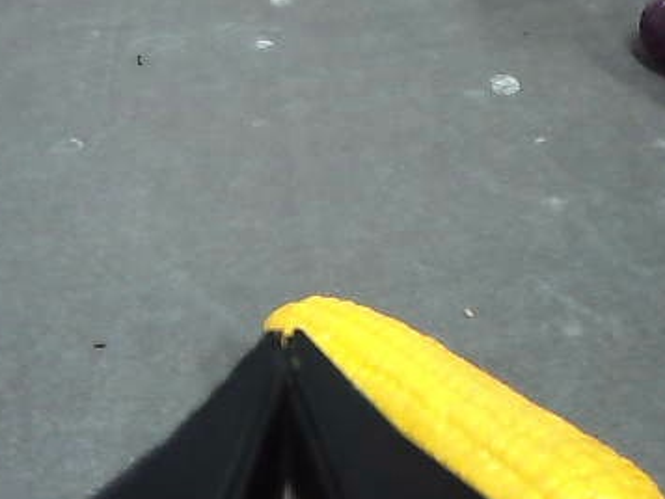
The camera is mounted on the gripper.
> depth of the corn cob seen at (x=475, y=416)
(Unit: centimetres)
Around 22.0 centimetres.
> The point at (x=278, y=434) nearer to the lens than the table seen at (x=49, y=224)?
yes
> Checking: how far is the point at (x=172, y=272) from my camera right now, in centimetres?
About 33.4 centimetres.
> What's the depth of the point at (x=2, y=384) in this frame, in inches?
Around 11.3 inches.
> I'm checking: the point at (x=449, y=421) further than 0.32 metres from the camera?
no
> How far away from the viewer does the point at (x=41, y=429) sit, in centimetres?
Roughly 27.2 centimetres.
